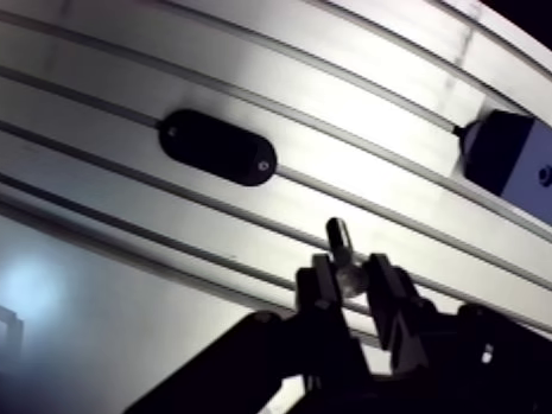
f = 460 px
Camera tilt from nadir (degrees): 16
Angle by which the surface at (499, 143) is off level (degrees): 84
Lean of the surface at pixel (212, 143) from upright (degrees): 60
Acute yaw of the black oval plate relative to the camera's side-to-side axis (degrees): 24
